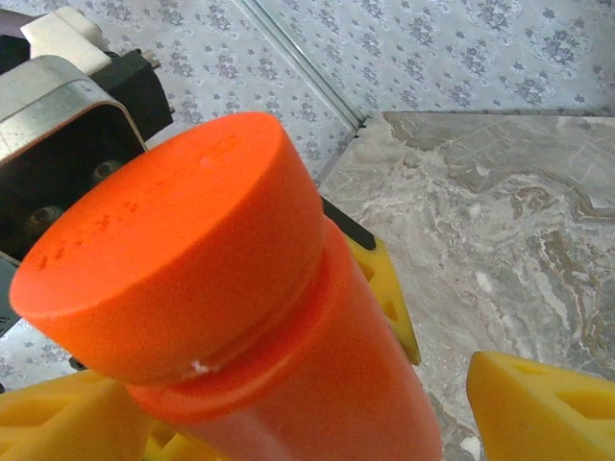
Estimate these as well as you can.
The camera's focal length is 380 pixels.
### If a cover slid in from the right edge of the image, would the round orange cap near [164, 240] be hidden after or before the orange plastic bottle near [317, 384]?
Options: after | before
after

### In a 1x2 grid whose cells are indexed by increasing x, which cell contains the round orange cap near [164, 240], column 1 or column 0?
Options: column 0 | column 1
column 0

